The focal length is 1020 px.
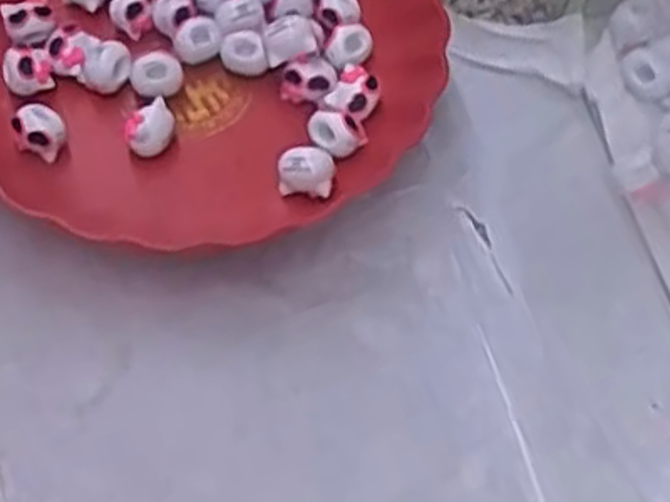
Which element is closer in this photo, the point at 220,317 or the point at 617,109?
the point at 220,317

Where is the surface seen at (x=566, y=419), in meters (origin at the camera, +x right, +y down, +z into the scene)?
(0.094, 0.069, 0.445)

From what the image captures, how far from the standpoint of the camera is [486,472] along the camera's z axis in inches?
16.79

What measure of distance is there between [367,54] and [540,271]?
139 mm

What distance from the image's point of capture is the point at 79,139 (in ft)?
1.58

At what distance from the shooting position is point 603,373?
0.46 meters

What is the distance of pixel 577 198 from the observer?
0.50 metres

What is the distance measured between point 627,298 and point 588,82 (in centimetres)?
11.3

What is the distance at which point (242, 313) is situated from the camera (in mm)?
447

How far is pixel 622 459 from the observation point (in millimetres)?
441

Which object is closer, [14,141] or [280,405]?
[280,405]

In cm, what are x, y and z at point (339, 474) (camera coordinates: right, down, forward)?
(0.0, 8.8, 41.5)

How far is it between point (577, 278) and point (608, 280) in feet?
0.04

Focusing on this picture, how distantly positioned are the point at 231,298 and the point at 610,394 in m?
0.17

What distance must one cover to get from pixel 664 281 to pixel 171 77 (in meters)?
0.24

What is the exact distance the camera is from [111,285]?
0.45m

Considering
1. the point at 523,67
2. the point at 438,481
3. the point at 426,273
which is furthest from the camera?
the point at 523,67

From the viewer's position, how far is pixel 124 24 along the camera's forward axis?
51.6 centimetres

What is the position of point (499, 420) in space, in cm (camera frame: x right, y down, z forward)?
(6.6, 6.9, 44.0)

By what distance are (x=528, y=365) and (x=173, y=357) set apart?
15.2 cm

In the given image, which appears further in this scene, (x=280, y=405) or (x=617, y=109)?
(x=617, y=109)

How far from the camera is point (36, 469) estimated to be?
0.41 meters

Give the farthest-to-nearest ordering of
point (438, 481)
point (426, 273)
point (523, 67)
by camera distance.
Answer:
point (523, 67) → point (426, 273) → point (438, 481)
